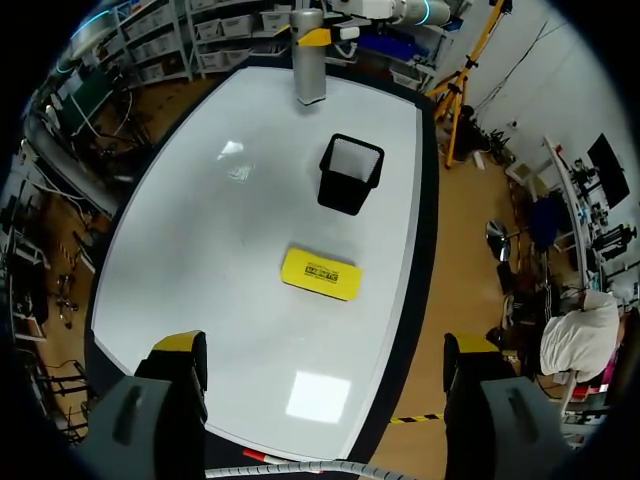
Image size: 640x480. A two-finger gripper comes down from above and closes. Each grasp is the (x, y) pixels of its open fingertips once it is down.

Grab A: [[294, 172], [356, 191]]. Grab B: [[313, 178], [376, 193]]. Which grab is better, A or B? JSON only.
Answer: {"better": "B", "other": "finger_hits_object"}

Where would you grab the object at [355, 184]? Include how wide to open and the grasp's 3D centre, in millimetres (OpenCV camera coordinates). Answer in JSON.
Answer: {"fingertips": [[315, 173], [375, 195]], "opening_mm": 90, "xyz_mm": [28, -85, 285]}

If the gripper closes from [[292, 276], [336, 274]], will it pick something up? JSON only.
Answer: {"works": false, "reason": "too_narrow"}

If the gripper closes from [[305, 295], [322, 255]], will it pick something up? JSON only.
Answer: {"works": true}

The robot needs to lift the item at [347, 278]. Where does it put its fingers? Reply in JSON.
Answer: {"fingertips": [[313, 299], [327, 255]]}

